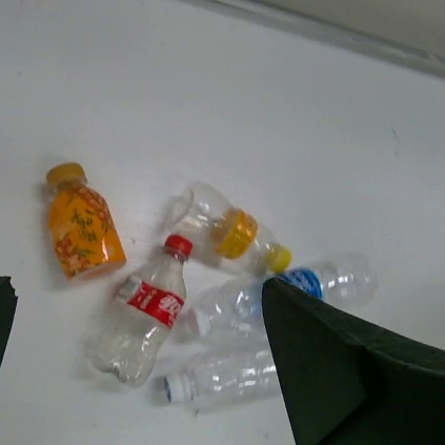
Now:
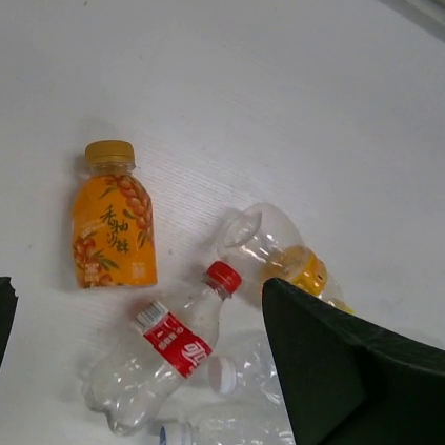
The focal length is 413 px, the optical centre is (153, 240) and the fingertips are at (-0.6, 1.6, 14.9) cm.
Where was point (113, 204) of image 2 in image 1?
[76, 208]
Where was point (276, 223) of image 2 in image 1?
[205, 195]
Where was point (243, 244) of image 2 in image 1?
[185, 215]
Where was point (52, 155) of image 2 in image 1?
[20, 188]
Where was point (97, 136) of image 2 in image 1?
[51, 165]
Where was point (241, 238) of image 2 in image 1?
[182, 212]
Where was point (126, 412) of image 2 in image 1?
[130, 367]
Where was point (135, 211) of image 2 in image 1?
[94, 209]
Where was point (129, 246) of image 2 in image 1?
[97, 235]
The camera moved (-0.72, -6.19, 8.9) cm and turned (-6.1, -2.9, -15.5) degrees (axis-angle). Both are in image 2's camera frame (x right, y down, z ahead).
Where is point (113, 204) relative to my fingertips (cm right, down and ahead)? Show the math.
In image 1: (76, 208)
Lens distortion: small
Corrected for the turn = (76, 208) rotated by (6.1, 2.9, 15.5) degrees = (113, 147)
Shift in y = 147 - 204 = -57 px
Pixels from centre = 147 - 240 = -93 px
Depth = (focal length · move down - pixels from centre · move ahead) / shift = (413 · (-6.19) - (-93) · 8.9) / (-57) = (-2556.47 - (-827.7)) / (-57) = -1728.77 / (-57) = 30.3 cm
Right of the camera = (x - centre x) · depth / focal length = (113 - 153) · 30.3 / 413 = -2.9 cm
Down from the camera = (y - centre y) · depth / focal length = (204 - 240) · 30.3 / 413 = -2.6 cm
From the fingertips = (right, down, depth) - fingertips = (-2.9, -2.6, 30.3) - (-0.6, 1.6, 14.9) = (-2.3, -4.2, 15.4) cm
Is that point where the fingertips would close? no
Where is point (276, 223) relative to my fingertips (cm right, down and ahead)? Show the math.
In image 1: (205, 195)
Lens distortion: small
Corrected for the turn = (205, 195) rotated by (6.1, 2.9, 15.5) degrees = (244, 169)
Shift in y = 169 - 223 = -54 px
Pixels from centre = 169 - 240 = -71 px
Depth = (focal length · move down - pixels from centre · move ahead) / shift = (413 · (-6.19) - (-71) · 8.9) / (-54) = (-2556.47 - (-631.9)) / (-54) = -1924.57 / (-54) = 35.6 cm
Right of the camera = (x - centre x) · depth / focal length = (276 - 153) · 35.6 / 413 = 10.6 cm
Down from the camera = (y - centre y) · depth / focal length = (223 - 240) · 35.6 / 413 = -1.5 cm
From the fingertips = (right, down, depth) - fingertips = (10.6, -1.5, 35.6) - (-0.6, 1.6, 14.9) = (11.2, -3.1, 20.7) cm
Is that point where the fingertips would close? no
